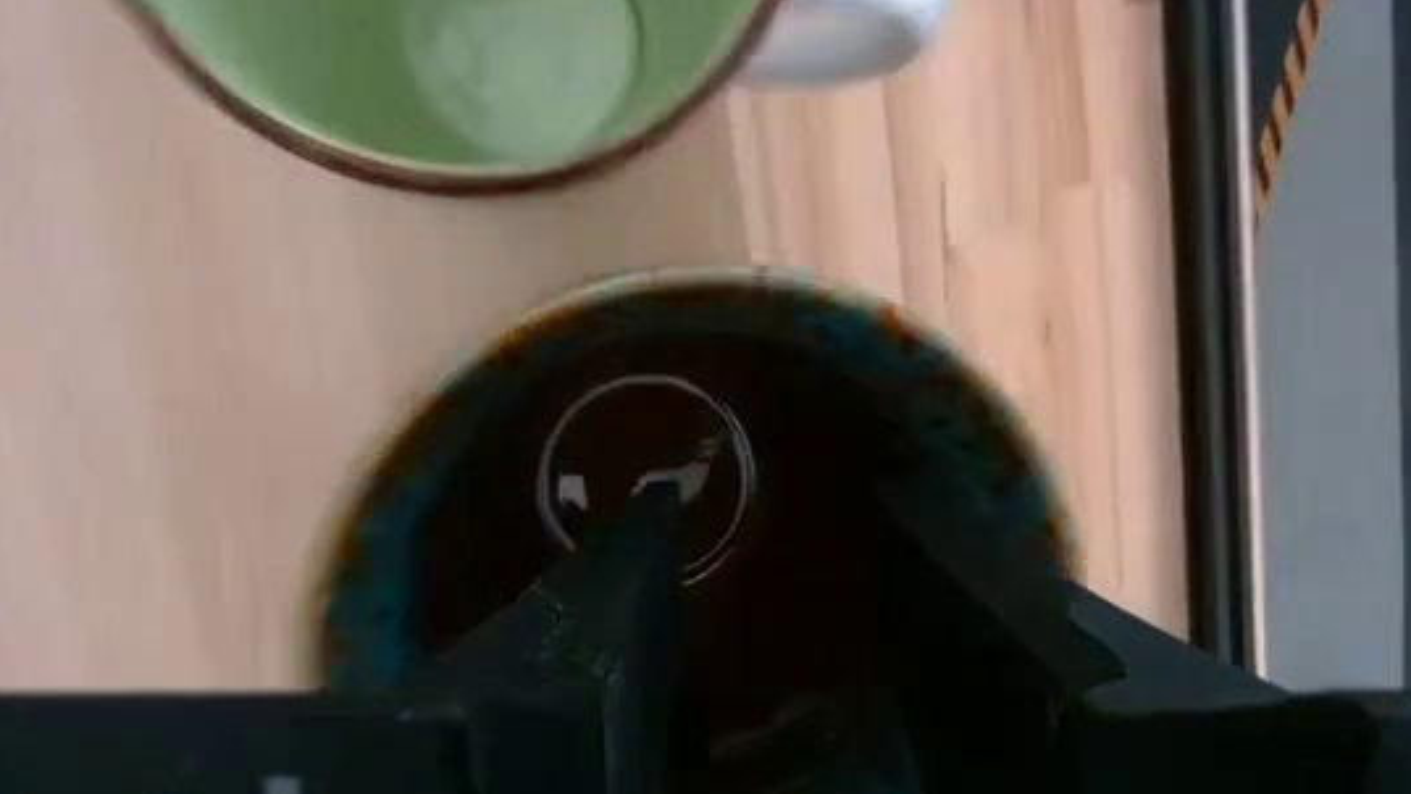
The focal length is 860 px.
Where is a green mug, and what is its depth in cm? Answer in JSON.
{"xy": [466, 35], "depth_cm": 19.9}
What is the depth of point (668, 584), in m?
0.088
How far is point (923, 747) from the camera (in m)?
0.089
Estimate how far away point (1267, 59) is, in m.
1.291
